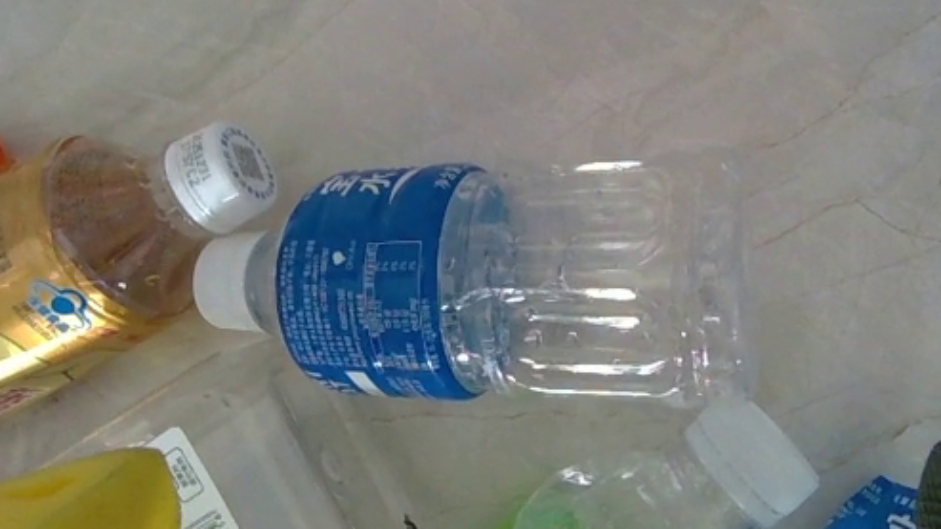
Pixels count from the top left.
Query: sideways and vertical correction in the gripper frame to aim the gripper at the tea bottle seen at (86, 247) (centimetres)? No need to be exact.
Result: left: 12 centimeters / down: 3 centimeters
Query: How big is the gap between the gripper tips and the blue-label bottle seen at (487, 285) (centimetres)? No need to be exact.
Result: 9 centimeters
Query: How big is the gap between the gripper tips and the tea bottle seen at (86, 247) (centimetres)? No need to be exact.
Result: 17 centimeters
